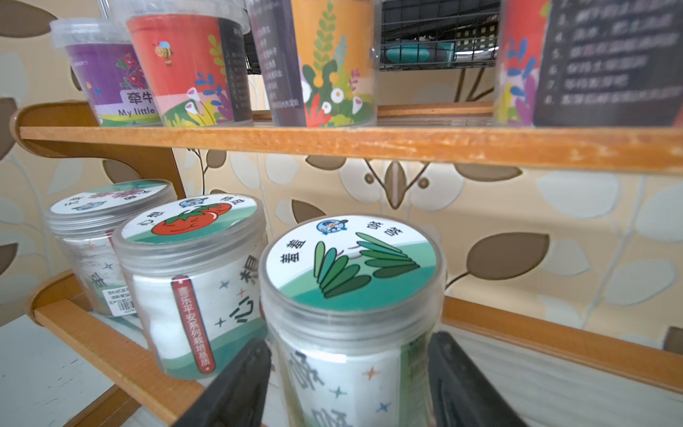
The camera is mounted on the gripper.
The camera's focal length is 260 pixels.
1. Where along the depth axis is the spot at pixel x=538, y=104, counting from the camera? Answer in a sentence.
The spot at pixel x=538, y=104 lies at roughly 78mm from the camera.
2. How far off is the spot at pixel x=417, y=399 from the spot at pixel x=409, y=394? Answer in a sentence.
From the spot at pixel x=409, y=394 to the spot at pixel x=417, y=399 it is 8mm.
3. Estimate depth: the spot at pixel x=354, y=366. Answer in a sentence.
The camera sees the spot at pixel x=354, y=366 at a depth of 92mm.
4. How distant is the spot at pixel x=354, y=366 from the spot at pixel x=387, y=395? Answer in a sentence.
The actual distance between the spot at pixel x=387, y=395 and the spot at pixel x=354, y=366 is close to 20mm.
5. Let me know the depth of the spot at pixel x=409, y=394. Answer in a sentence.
The image puts the spot at pixel x=409, y=394 at a depth of 104mm.
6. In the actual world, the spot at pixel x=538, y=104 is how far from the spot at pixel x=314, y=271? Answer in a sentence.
The straight-line distance between the spot at pixel x=538, y=104 and the spot at pixel x=314, y=271 is 95mm.
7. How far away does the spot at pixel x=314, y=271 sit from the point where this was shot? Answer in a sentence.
The distance between the lens and the spot at pixel x=314, y=271 is 108mm.
